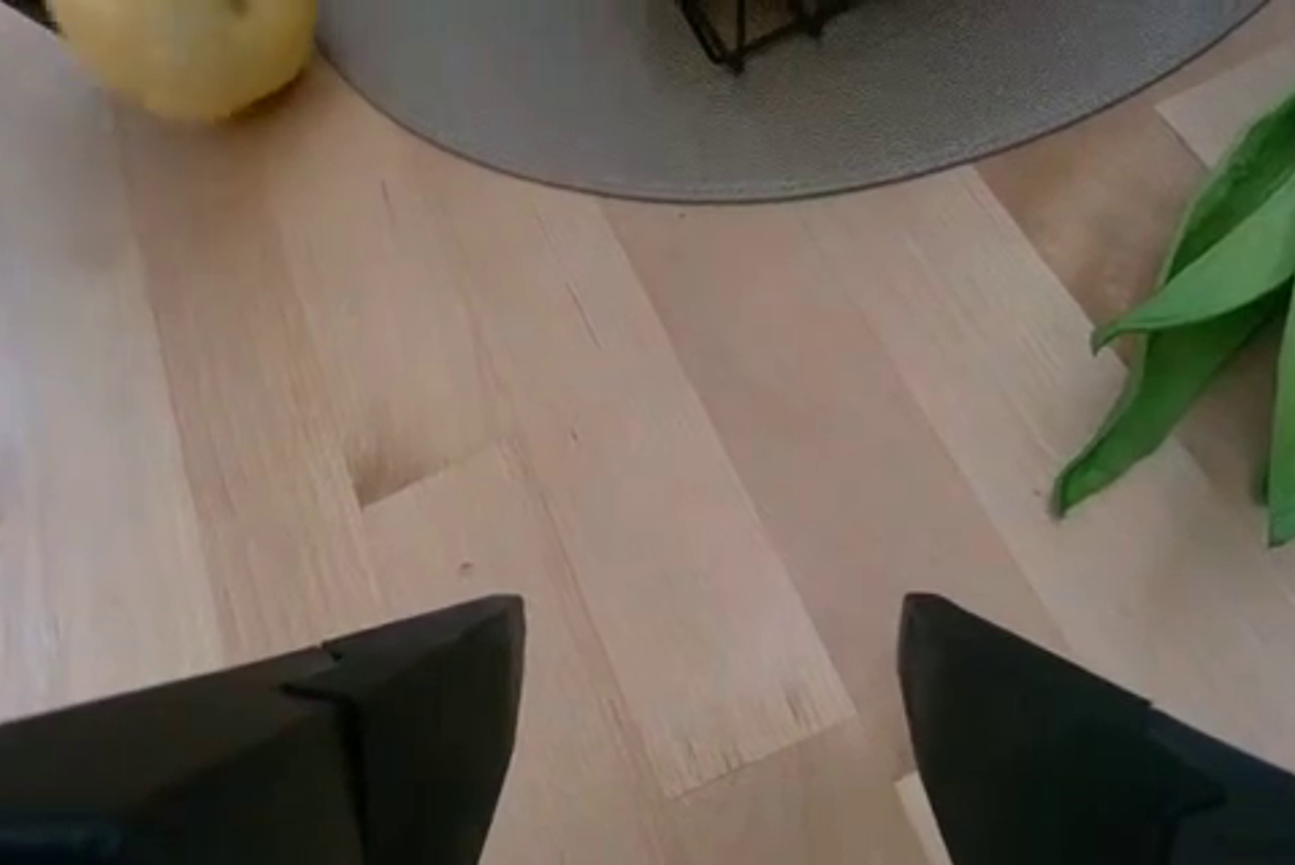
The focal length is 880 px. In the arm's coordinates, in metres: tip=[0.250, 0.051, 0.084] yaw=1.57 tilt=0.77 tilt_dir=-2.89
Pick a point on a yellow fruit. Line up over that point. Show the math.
Yellow fruit: pixel (196, 55)
Spot straight below the gripper: (770, 725)
Gap right in the image: about -0.155 m
Gap up in the image: about 0.195 m
Image right, in the arm's axes = (cos(yaw), sin(yaw)) = (cos(1.57), sin(1.57)) = (0.001, 1.000)
Image up, in the arm's axes = (-sin(yaw), cos(yaw)) = (-1.000, 0.001)
Move = gap right * image right + gap up * image up = -0.155 * (0.001, 1.000) + 0.195 * (-1.000, 0.001) = (-0.195, -0.155) m
Target = tip + move = (0.250, 0.051) + (-0.195, -0.155) = (0.055, -0.104) m
Length of the move = sqrt((-0.195)^2 + (-0.155)^2) = 0.249 m
Already lined up (within 0.02 m)? 0.249 >= 0.02, so no
